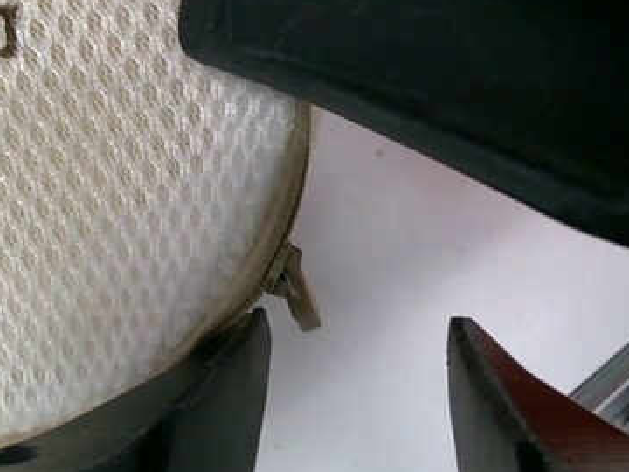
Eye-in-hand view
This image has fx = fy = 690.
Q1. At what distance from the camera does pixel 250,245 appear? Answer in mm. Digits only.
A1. 128

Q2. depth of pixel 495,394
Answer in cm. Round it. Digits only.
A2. 9

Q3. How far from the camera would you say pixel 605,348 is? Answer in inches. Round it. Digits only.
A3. 12

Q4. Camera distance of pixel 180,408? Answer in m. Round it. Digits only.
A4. 0.09

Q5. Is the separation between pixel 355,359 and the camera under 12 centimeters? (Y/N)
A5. N

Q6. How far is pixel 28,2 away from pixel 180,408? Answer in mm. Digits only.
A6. 70

